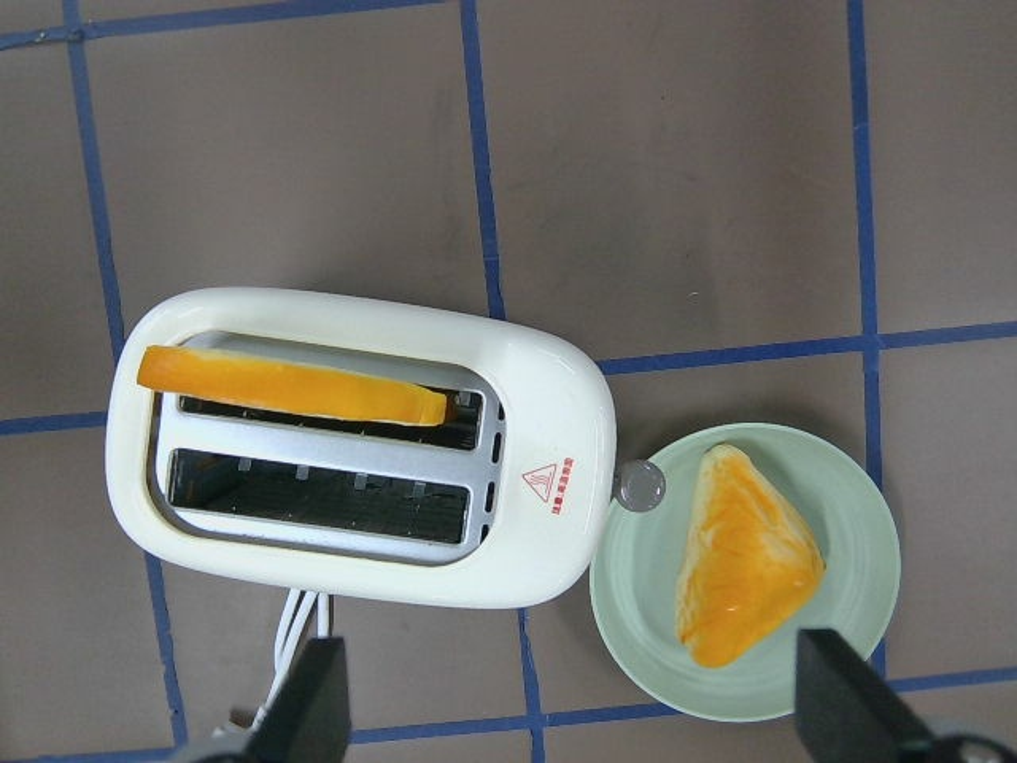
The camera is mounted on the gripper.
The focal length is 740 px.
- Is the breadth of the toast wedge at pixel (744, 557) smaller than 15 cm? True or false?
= True.
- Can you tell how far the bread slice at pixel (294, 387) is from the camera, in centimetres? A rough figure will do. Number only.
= 24
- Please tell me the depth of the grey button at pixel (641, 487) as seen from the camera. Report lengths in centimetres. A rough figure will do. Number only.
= 34
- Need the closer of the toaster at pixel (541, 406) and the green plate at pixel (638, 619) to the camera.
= toaster
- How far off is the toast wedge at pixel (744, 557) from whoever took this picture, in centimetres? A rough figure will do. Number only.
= 44
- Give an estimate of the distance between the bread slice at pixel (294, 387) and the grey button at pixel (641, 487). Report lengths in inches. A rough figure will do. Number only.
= 7
